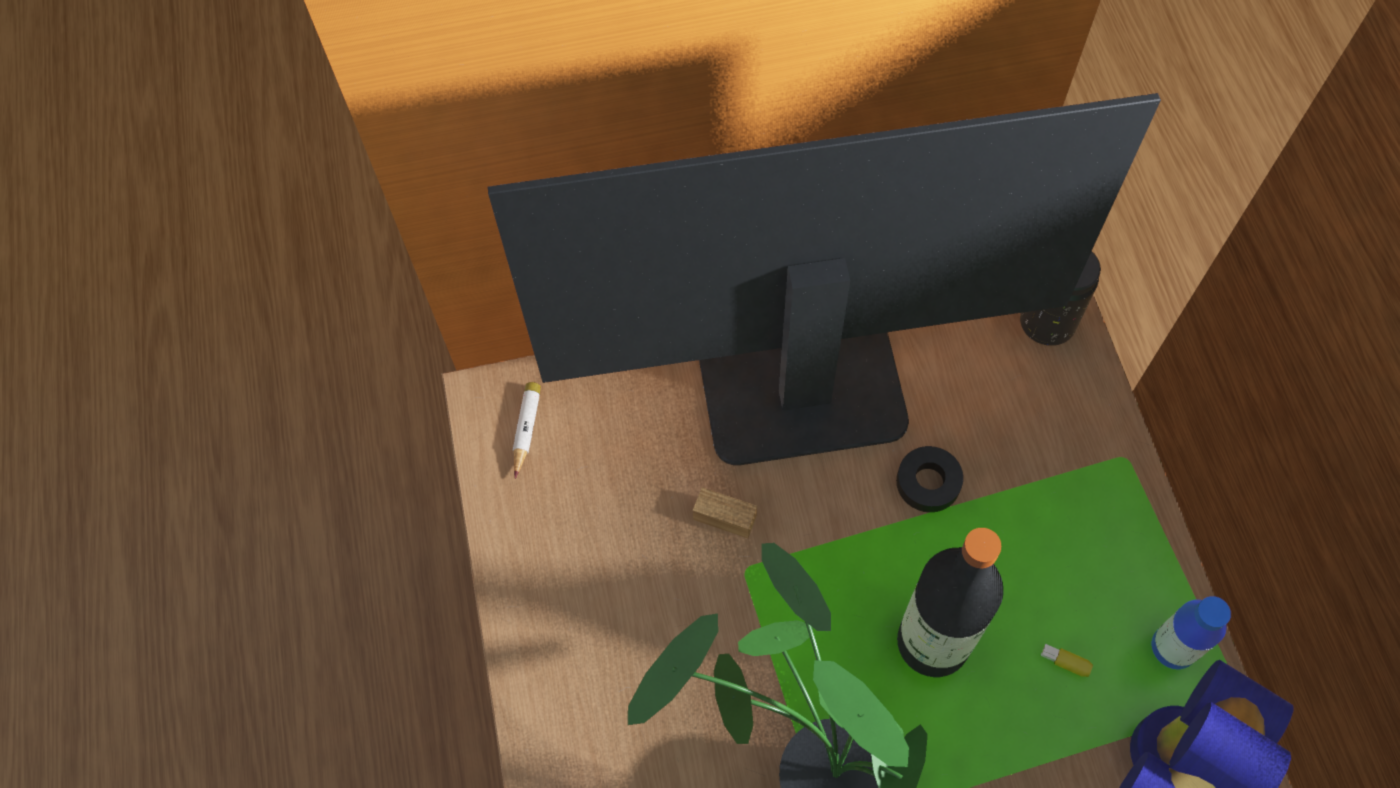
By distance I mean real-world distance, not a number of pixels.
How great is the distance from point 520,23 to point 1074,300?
649mm

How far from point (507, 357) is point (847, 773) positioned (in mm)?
806

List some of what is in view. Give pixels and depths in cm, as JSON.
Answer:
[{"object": "plug", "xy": [1068, 660], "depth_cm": 136.2}]

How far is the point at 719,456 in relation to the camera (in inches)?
58.08

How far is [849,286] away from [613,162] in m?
0.33

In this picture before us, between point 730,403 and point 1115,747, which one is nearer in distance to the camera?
point 1115,747

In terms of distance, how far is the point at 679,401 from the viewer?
59.57 inches

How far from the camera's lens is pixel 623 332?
1.33m

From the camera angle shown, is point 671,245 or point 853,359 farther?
point 853,359

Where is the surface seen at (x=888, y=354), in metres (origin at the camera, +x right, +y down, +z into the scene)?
(0.215, -0.045, 1.522)

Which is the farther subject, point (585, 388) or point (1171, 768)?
point (585, 388)

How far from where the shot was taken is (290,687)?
2.30 m

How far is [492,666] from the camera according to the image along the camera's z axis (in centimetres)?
138.5

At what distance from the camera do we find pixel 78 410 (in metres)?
2.54

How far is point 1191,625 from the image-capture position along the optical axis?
128.3 centimetres

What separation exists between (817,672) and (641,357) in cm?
47.9

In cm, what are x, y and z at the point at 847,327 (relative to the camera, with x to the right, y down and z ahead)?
(15.4, -7.0, 139.6)

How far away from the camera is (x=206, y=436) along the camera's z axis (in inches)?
99.03
